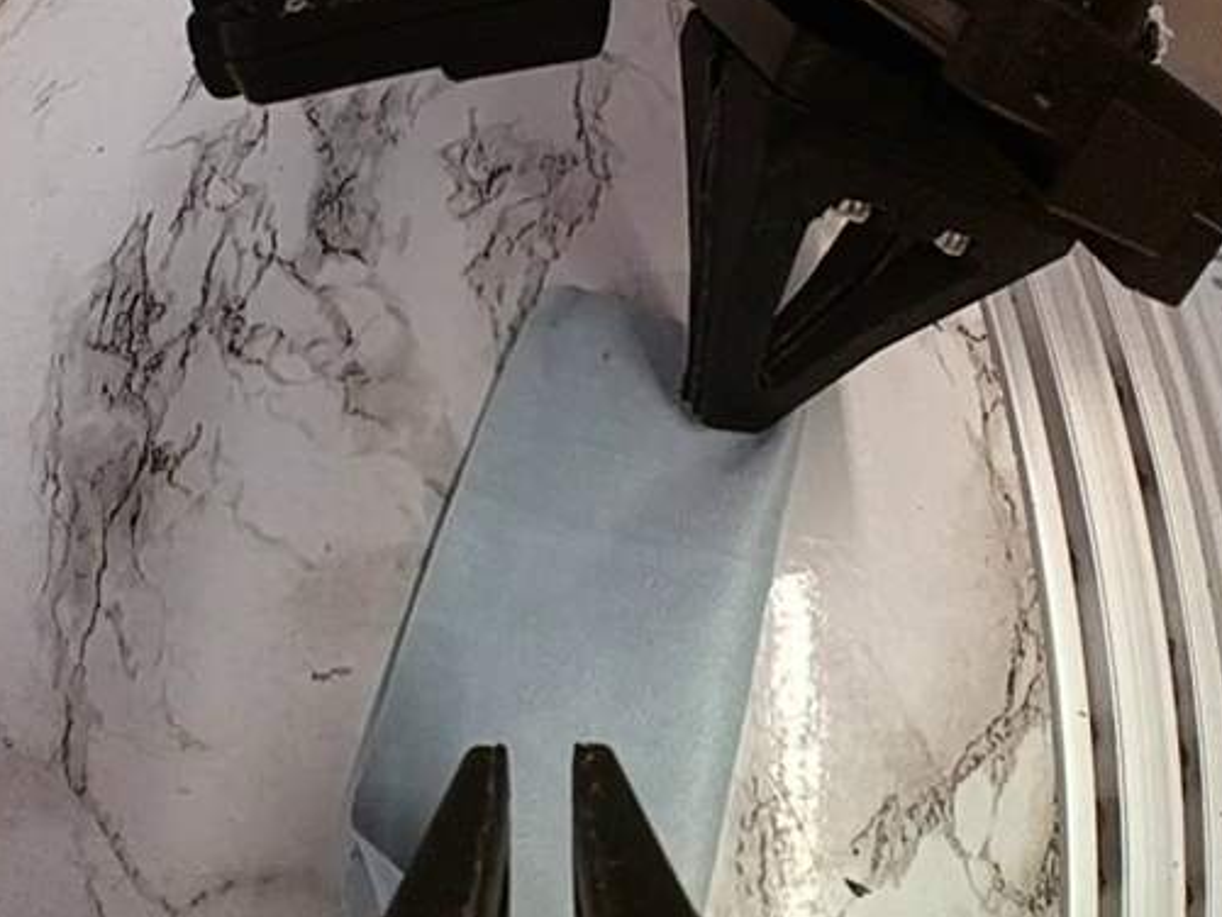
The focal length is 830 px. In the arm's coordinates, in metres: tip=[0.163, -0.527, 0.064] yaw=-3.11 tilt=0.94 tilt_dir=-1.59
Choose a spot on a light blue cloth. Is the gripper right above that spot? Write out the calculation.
Light blue cloth: at (596, 584)
Spot straight below the gripper: (524, 777)
Error right in the picture ≈ 0.014 m
Error up in the picture ≈ 0.038 m
Picture right, in the arm's axes = (cos(yaw), sin(yaw)) = (cos(-3.11), sin(-3.11)) = (-1.000, -0.032)
Picture up, in the arm's axes = (-sin(yaw), cos(yaw)) = (0.032, -1.000)
Move = error right × picture right + error up × picture up = 0.014 × (-1.000, -0.032) + 0.038 × (0.032, -1.000) = (-0.013, -0.038) m
Target = tip + move = (0.163, -0.527) + (-0.013, -0.038) = (0.150, -0.565) m
Length of the move = √((-0.013)² + (-0.038)²) = 0.040 m
Lined up (within 0.02 m)? 0.040 ≥ 0.02, so no
